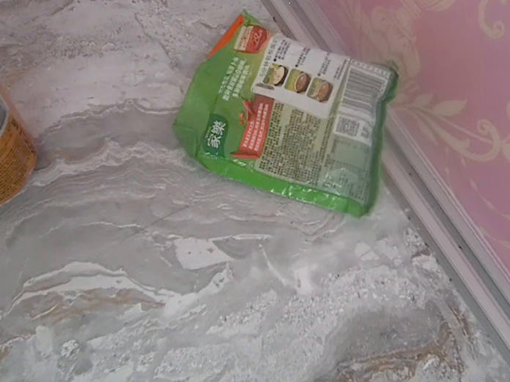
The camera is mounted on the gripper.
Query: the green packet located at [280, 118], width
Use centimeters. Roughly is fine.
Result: About 14 centimeters.
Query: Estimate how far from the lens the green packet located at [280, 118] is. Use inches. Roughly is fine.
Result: About 14 inches.
